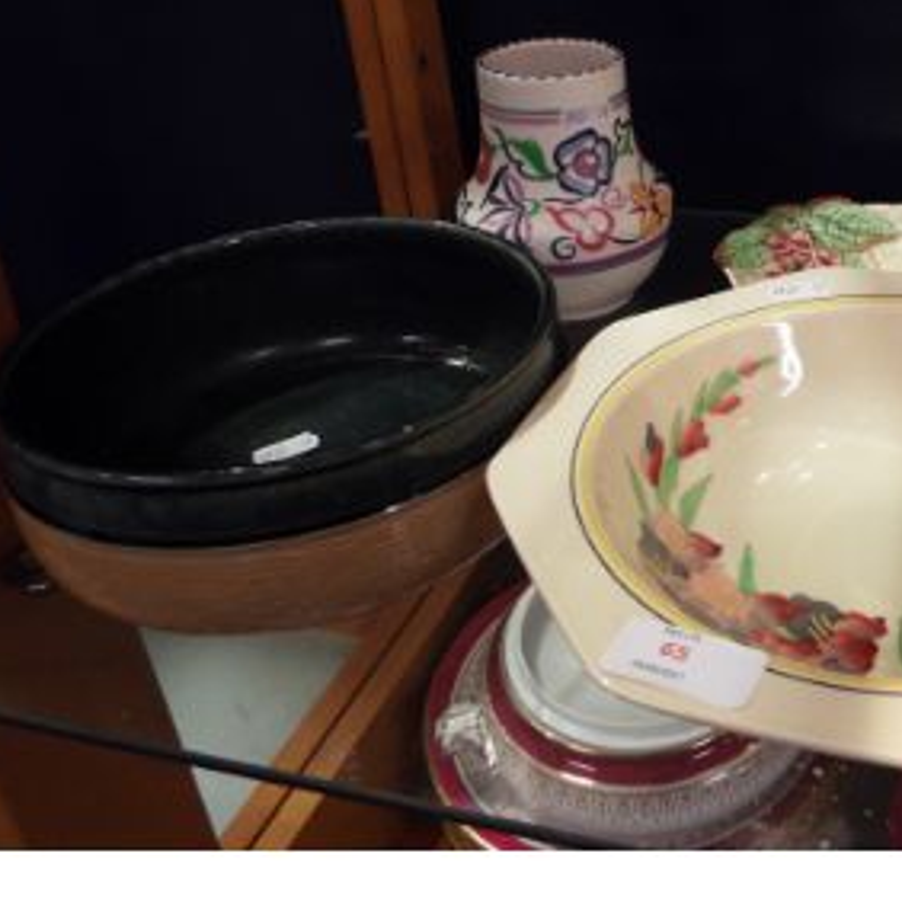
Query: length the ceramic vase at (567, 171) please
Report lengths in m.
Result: Somewhere around 0.116 meters.
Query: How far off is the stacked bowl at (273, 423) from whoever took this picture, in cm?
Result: Looks like 68.8 centimeters.
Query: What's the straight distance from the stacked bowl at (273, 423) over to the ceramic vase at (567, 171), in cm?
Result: approx 15.5 centimeters
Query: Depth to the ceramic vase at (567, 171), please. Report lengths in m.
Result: I'd estimate 0.730 meters.
